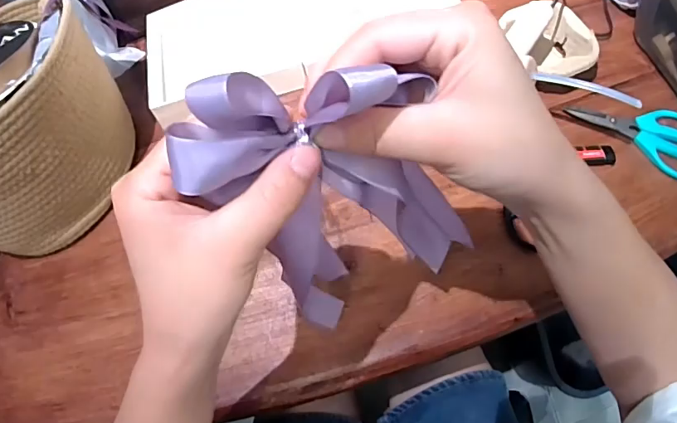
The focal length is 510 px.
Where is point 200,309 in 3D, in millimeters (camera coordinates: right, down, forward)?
(-57, 42, 208)

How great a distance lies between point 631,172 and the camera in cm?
47.1

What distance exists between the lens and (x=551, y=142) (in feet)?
0.666

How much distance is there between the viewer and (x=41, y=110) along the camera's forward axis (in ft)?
1.301

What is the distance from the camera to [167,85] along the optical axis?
0.626m

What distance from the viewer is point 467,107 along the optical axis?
19.1cm

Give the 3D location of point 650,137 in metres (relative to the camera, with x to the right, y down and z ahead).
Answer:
(0.341, -0.074, 0.473)

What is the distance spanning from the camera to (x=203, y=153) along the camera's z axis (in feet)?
0.637

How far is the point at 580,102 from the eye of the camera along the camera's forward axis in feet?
1.658

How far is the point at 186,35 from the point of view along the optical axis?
617mm

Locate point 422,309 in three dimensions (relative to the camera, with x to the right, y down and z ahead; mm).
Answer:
(75, 85, 436)

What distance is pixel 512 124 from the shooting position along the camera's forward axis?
7.65 inches
